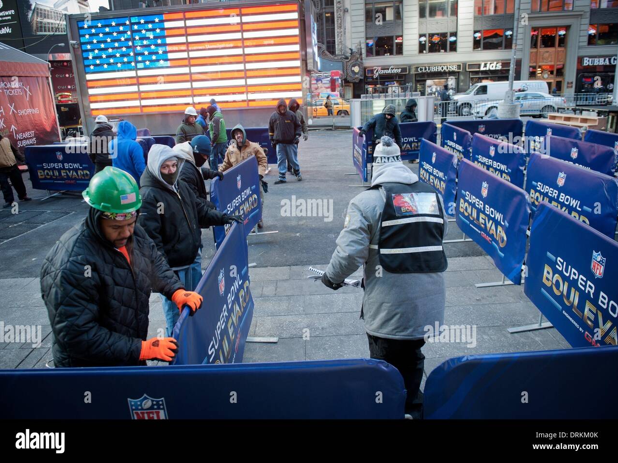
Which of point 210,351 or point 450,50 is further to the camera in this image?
point 450,50

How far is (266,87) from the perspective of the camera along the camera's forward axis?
18881 millimetres

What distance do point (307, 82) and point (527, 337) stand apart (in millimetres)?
18206

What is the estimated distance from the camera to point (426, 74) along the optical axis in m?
41.0

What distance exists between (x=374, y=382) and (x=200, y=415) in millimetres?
878

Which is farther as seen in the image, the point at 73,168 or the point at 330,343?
the point at 73,168

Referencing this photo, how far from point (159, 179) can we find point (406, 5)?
4325 centimetres

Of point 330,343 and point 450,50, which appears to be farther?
point 450,50

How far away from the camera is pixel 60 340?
2.37 meters

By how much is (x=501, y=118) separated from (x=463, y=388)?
20437 mm

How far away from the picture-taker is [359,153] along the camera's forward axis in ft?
39.9

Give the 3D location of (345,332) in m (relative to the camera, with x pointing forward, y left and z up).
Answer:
(4.77, -0.40, -1.11)

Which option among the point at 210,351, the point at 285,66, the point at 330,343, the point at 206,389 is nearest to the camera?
the point at 206,389

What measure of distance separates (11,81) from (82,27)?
647 cm

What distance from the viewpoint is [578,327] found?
12.4ft

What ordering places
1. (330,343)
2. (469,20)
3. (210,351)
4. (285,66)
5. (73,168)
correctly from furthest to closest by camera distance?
(469,20), (285,66), (73,168), (330,343), (210,351)

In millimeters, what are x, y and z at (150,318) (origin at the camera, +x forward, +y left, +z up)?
(5330, 1942, -1066)

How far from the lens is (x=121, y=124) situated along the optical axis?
7.64 metres

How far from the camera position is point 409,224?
286 cm

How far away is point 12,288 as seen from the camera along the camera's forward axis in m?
6.28

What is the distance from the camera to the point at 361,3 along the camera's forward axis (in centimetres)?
4090

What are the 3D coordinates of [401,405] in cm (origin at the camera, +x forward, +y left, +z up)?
(217, -46, -87)

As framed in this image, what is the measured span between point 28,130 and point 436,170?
44.7ft
